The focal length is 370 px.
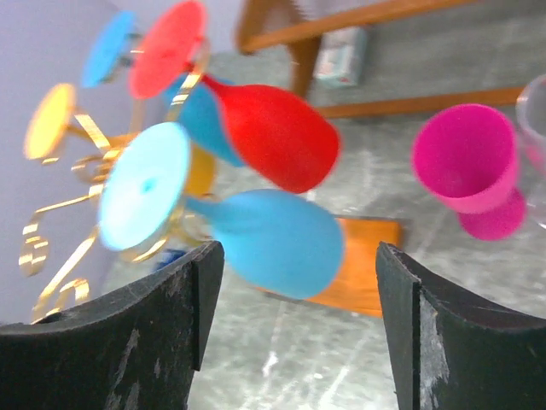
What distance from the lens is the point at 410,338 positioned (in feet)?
0.302

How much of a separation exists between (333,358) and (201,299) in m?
0.404

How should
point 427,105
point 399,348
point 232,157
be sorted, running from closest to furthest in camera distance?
1. point 399,348
2. point 232,157
3. point 427,105

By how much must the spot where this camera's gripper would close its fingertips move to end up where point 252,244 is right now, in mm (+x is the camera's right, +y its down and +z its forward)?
(-25, 10, 112)

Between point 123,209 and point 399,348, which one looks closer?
point 399,348

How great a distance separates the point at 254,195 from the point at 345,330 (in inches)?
11.36

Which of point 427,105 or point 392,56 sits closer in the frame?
point 427,105

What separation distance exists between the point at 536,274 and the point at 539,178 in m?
0.107

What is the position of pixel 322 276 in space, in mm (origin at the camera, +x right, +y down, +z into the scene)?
(41, 58, 298)

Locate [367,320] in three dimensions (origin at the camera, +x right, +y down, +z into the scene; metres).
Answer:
(0.120, 0.147, 0.461)

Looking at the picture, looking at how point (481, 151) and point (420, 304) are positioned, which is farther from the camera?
point (481, 151)

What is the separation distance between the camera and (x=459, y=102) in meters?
0.443

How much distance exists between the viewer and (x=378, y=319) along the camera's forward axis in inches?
17.83

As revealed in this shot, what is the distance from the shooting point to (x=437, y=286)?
9.0 cm

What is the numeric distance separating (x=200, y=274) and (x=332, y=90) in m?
0.552

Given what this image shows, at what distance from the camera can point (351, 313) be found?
0.477m

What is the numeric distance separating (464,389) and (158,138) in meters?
0.200

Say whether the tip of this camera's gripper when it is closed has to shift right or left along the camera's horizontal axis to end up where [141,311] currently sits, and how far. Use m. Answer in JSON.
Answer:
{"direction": "left", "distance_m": 0.039}

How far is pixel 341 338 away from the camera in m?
0.476

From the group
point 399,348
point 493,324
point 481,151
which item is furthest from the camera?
point 481,151

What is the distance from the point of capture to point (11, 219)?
75.0 centimetres

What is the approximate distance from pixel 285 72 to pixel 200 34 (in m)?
0.504

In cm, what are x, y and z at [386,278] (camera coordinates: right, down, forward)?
(3.8, 2.4, 12.0)

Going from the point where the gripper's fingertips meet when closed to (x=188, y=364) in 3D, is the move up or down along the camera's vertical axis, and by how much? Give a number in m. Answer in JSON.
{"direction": "down", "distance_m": 0.028}

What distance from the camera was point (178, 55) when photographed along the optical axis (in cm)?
24.2

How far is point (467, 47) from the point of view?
1.576ft

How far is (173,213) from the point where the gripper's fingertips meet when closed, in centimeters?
7.7
